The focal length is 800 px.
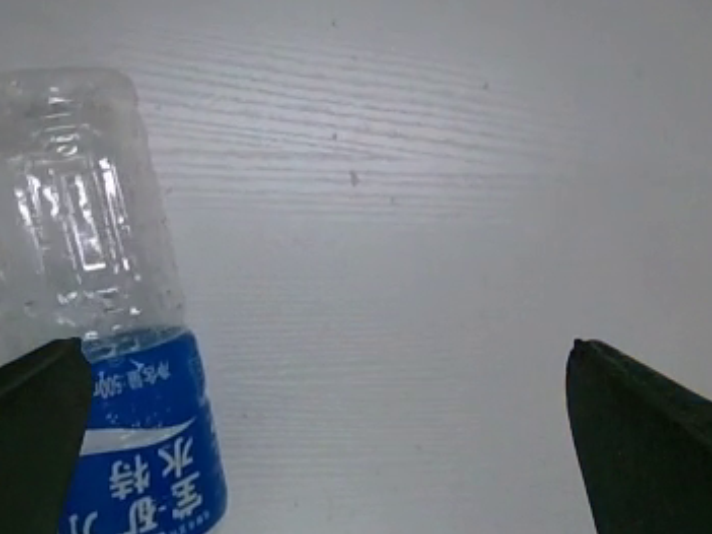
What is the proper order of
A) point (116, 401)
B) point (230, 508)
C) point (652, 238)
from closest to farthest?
point (116, 401) < point (230, 508) < point (652, 238)

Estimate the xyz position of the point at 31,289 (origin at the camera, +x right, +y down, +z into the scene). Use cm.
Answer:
(-12.3, 0.8, 30.0)

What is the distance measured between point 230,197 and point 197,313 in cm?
4.9

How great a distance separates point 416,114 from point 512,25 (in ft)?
0.214

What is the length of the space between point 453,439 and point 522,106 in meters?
0.156

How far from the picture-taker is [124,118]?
1.019 ft

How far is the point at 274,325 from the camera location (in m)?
0.332

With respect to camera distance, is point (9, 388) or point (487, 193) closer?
point (9, 388)

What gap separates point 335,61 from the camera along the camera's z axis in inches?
13.35

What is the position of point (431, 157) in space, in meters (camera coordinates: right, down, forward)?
(0.033, -0.049, 0.354)

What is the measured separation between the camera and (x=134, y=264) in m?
0.313

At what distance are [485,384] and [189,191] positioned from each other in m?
0.158

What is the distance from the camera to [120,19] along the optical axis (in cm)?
31.0

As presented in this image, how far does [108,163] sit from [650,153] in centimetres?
25.7

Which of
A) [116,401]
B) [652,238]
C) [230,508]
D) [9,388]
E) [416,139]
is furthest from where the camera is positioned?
[652,238]

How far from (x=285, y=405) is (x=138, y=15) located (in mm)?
168

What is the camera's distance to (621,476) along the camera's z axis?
11.9cm

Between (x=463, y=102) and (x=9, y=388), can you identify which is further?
(x=463, y=102)

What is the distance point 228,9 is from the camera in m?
0.324

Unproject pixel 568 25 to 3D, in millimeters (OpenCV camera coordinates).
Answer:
(101, -115, 377)

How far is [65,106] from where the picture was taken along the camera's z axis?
30.3 centimetres

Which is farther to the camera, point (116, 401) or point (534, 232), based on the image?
point (534, 232)

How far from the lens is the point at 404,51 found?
0.349 metres
